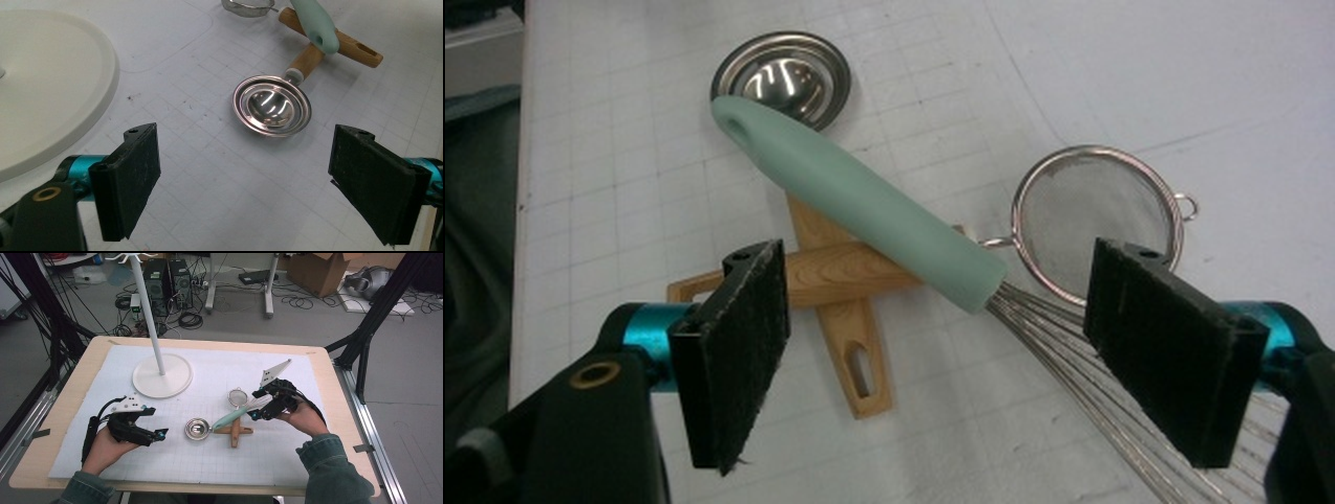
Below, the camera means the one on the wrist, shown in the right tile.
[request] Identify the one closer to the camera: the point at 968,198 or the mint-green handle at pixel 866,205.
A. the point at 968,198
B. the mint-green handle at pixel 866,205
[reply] B
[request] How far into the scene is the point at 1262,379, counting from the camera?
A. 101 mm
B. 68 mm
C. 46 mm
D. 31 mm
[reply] B
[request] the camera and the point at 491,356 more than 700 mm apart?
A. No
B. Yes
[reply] A
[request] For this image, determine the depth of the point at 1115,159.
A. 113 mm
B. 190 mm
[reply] B
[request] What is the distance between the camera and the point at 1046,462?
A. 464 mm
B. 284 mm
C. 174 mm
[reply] C
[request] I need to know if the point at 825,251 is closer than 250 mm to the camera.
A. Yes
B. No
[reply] A
